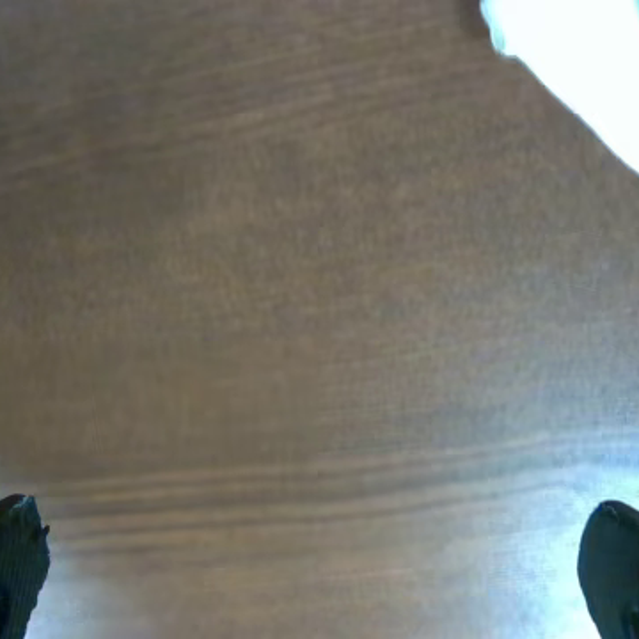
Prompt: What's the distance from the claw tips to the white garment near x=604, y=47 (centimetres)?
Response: 22.7

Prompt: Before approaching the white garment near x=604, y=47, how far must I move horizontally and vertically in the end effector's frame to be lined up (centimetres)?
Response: right 11.5, up 7.5

